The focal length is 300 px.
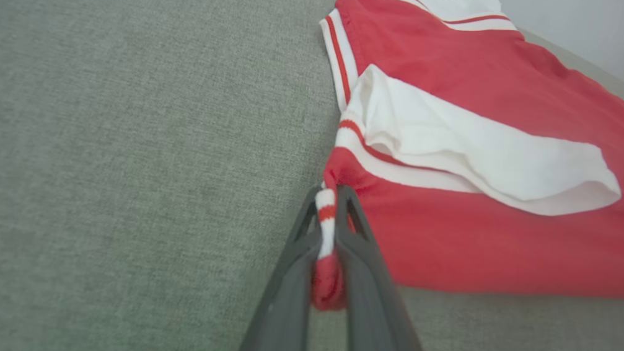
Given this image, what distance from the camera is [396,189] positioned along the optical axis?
0.14m

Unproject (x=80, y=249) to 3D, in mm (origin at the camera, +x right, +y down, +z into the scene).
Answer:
(-78, 25, 103)

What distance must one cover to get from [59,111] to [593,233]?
281mm

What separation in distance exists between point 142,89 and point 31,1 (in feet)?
0.26

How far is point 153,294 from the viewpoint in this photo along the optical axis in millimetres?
102

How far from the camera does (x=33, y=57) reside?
133mm

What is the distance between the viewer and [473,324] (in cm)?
13.0

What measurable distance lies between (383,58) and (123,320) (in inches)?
7.49

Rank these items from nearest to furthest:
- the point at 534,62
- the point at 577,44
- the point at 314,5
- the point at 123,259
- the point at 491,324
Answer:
1. the point at 123,259
2. the point at 491,324
3. the point at 314,5
4. the point at 534,62
5. the point at 577,44

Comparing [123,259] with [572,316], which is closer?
[123,259]

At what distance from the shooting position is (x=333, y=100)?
16.7cm

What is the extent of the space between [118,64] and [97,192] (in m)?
0.07

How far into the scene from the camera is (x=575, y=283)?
150 mm

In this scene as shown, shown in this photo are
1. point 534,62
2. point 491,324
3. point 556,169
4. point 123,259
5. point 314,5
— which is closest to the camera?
point 123,259

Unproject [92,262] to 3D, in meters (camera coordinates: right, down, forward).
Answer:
(-0.074, 0.029, 0.102)

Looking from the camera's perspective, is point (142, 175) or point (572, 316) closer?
point (142, 175)

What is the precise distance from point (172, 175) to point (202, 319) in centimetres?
5.6

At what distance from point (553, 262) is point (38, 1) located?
29.5 cm

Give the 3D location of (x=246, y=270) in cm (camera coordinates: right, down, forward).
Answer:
(-2.4, 3.6, 11.3)

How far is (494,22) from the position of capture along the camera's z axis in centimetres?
25.4

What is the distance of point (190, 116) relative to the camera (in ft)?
0.46

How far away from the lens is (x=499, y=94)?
217 millimetres

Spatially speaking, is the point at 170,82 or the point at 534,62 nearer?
the point at 170,82
